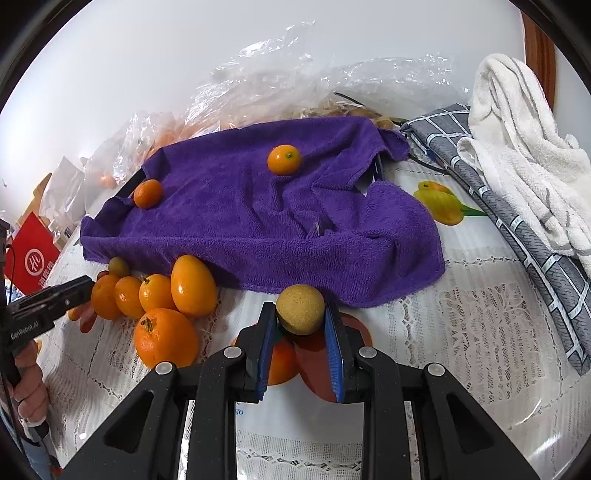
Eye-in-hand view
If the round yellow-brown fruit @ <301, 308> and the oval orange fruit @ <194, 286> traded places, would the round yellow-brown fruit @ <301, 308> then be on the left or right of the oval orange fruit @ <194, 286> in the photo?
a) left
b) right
a) left
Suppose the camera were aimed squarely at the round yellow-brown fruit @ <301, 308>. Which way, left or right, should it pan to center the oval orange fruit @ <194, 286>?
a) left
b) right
a) left
